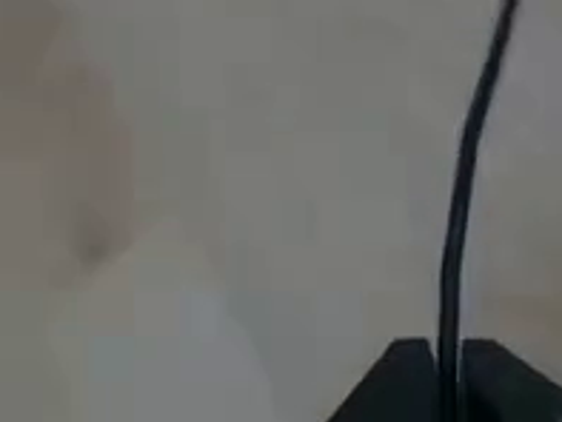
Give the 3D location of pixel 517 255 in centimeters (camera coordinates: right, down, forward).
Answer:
(4.5, 0.8, 17.2)

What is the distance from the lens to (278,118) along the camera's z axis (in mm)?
191

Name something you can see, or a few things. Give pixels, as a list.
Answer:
- wire (474, 132)

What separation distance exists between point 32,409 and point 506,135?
4.91 inches

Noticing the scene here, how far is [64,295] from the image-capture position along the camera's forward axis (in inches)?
8.43

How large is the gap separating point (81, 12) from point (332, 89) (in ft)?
0.203

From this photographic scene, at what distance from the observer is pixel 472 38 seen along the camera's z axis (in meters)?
0.174

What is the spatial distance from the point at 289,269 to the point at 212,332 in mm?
23

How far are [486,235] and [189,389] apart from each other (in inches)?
2.87

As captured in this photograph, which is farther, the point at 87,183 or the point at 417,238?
the point at 87,183

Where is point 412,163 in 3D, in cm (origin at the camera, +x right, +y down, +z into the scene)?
(2.6, -0.9, 18.0)

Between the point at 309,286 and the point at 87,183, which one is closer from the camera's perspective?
the point at 309,286

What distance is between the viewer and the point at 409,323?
0.181 meters

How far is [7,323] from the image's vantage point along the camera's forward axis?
0.221 meters

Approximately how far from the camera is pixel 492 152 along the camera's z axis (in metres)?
0.173

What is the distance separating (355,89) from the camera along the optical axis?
0.604ft

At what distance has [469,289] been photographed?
176 mm

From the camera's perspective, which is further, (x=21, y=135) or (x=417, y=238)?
(x=21, y=135)
